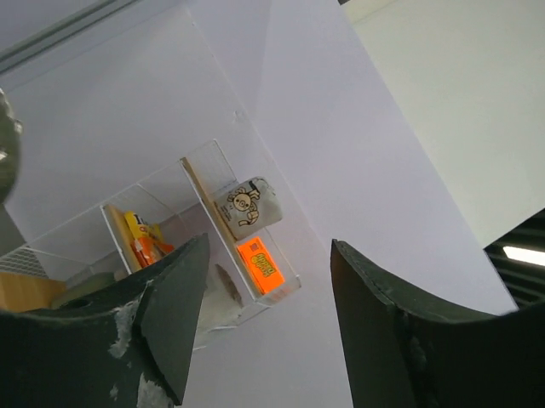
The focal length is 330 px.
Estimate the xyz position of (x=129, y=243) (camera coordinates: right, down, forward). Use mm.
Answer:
(-259, 72, 595)

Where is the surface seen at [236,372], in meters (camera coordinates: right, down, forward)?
(-0.090, 0.408, 0.798)

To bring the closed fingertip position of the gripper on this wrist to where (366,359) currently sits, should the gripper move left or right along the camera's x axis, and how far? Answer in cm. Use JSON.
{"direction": "right", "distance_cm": 2.8}

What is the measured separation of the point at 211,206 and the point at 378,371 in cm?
52.4

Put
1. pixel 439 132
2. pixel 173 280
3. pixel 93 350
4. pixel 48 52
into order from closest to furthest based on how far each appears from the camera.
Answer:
pixel 93 350 < pixel 173 280 < pixel 48 52 < pixel 439 132

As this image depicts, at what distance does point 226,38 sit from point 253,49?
6.9 cm

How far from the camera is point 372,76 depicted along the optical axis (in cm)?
82.5

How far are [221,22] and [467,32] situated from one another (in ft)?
2.234

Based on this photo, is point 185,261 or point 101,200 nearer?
point 185,261

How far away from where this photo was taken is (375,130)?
32.44 inches

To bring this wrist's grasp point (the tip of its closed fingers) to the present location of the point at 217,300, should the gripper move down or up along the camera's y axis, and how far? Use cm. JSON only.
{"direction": "down", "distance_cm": 15.1}

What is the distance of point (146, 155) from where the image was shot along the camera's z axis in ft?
2.584

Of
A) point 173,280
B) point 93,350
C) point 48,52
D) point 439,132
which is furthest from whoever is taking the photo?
point 439,132

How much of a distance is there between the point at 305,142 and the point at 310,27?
0.286 meters

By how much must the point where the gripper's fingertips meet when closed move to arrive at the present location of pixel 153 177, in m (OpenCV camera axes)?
(-0.227, -0.068, 0.487)

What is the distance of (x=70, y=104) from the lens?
774mm

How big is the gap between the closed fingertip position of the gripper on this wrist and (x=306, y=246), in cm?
67.1

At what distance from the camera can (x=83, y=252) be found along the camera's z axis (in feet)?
2.458

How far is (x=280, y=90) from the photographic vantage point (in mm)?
811

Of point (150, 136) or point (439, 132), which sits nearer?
point (150, 136)

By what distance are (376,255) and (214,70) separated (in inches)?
23.68

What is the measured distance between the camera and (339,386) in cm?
81.5

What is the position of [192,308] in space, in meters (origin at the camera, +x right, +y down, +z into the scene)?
(-0.029, 0.037, 0.116)

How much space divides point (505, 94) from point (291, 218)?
707mm

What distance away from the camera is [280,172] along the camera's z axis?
2.649ft

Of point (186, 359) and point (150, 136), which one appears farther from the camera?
point (150, 136)

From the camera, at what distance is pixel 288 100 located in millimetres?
812
